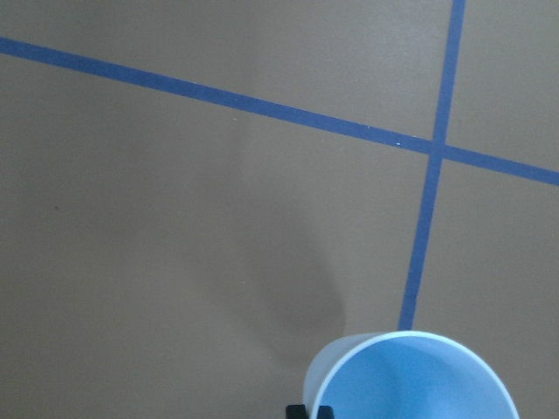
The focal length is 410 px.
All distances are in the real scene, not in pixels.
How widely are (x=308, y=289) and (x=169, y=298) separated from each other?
3.48 inches

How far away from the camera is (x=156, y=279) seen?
253 millimetres

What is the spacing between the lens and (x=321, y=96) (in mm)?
273

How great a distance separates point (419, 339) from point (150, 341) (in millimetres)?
158

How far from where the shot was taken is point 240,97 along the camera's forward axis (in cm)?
26.5

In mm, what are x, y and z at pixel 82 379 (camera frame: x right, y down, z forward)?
(-119, 102, 244)

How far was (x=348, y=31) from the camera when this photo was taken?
278 millimetres

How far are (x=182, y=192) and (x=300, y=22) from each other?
0.458ft

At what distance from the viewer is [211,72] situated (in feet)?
0.865

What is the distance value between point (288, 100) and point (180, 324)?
0.160 m

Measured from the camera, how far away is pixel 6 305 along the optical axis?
24.1cm

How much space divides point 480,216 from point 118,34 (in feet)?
0.890

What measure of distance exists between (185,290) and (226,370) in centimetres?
5.7

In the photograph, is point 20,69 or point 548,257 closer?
point 20,69

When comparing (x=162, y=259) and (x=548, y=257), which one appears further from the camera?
(x=548, y=257)

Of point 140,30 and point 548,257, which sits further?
point 548,257

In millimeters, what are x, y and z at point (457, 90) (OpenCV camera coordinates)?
(126, -86, 287)

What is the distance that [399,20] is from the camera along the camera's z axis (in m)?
0.283

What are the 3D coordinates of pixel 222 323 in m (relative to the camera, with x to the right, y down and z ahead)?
(-0.036, 0.071, 0.257)

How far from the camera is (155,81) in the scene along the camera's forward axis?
0.259 m

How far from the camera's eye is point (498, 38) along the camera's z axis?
0.293 metres
